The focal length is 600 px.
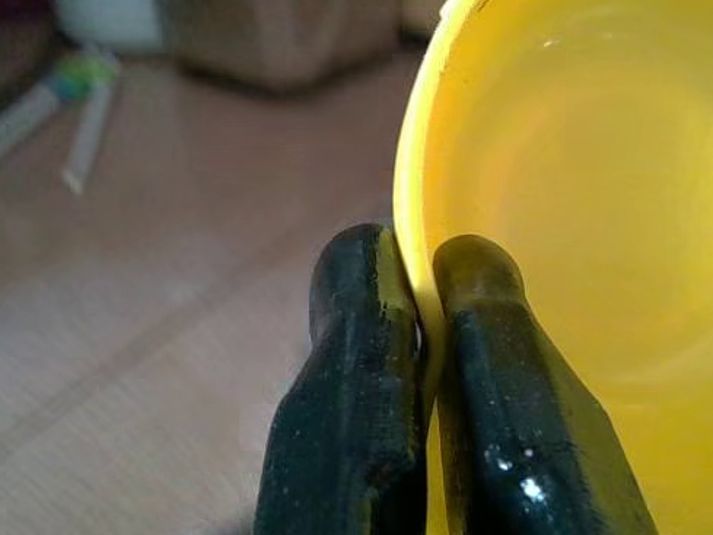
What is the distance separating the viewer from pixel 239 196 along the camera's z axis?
0.247m

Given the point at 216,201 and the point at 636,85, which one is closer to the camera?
the point at 636,85

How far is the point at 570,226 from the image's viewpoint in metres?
0.134

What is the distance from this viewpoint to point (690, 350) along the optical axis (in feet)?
0.452

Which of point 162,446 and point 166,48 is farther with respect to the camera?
point 166,48

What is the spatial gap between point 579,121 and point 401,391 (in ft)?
0.314

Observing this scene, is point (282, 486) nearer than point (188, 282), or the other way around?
point (282, 486)

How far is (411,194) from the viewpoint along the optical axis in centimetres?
8.5

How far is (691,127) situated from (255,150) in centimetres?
19.3

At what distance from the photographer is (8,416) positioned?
0.527 ft

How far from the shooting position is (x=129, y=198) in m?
0.245

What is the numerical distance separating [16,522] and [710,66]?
191mm

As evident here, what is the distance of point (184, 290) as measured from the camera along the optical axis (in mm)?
200

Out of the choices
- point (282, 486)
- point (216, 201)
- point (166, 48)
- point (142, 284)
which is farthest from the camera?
point (166, 48)

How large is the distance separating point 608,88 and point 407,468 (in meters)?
0.110

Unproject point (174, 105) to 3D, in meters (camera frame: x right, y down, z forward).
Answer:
(-0.098, -0.087, 0.316)

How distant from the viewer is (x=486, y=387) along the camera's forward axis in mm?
64

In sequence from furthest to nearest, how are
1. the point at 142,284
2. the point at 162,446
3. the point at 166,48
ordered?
the point at 166,48, the point at 142,284, the point at 162,446

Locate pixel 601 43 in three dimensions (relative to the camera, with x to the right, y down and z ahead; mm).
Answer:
(55, -51, 127)

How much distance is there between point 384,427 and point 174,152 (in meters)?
0.245

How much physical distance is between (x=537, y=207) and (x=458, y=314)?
0.066m

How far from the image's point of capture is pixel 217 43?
0.307 m

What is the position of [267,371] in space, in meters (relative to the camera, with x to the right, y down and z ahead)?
(-0.025, 0.030, 0.171)
